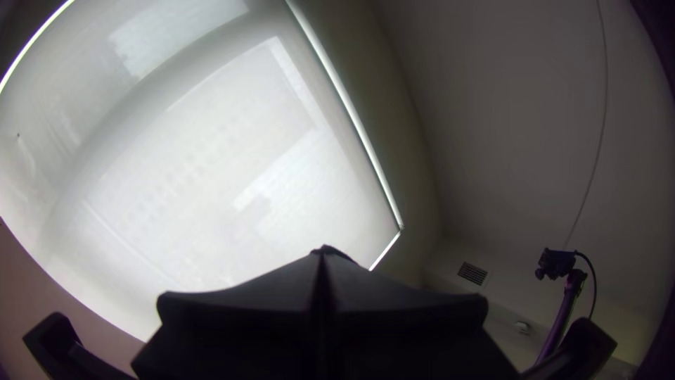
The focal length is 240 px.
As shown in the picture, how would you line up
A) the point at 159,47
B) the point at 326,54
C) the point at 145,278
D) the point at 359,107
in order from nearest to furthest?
the point at 159,47 < the point at 145,278 < the point at 326,54 < the point at 359,107

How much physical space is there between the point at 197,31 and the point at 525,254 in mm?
2128

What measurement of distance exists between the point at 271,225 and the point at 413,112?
0.93 m

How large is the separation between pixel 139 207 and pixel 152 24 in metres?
0.60

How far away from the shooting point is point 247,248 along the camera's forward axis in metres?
0.90

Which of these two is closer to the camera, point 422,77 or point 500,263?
point 422,77

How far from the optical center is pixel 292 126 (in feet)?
2.86

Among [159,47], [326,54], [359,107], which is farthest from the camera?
[359,107]

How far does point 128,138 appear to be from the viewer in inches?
21.80

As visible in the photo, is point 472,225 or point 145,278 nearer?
point 145,278

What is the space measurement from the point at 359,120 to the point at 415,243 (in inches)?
38.67

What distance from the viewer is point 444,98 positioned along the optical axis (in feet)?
3.27

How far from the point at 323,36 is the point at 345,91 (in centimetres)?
25.1

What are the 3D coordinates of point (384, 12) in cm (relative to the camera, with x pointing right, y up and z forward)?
(28.8, 82.2, 84.1)

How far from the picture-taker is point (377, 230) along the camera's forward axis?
4.249 feet

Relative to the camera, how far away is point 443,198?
1.50m

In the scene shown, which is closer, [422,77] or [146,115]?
[146,115]

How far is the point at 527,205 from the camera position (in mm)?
977

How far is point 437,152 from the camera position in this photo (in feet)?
4.19

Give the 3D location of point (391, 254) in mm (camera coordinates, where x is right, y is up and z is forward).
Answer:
(440, -368, 1418)

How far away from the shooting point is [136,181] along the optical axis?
0.60m

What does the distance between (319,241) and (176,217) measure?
626 mm

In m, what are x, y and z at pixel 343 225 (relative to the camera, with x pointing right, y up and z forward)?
(0.109, -0.147, 1.144)
